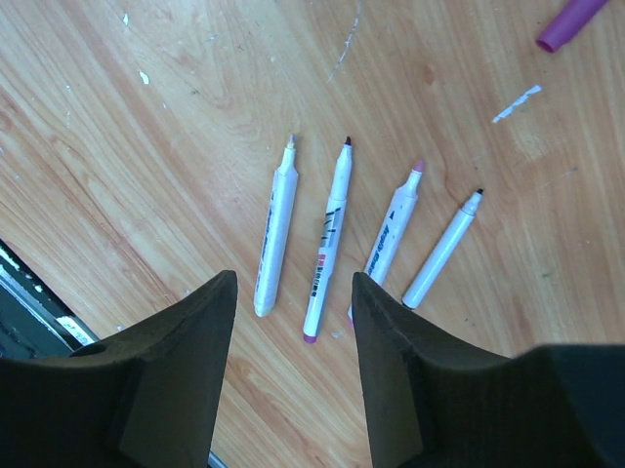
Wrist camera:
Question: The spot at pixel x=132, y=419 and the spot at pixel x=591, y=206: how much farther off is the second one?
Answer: 14.8 cm.

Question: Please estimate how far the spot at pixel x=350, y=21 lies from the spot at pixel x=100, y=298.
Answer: 22.2 cm.

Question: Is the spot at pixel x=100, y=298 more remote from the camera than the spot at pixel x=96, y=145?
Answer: Yes.

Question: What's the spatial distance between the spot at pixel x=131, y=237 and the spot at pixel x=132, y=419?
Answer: 18.4 cm.

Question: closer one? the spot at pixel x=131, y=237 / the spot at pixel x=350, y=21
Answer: The spot at pixel x=350, y=21.

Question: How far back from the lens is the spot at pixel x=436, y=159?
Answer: 20.3 cm.

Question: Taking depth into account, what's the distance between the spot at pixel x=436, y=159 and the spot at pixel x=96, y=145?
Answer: 18.3 cm.

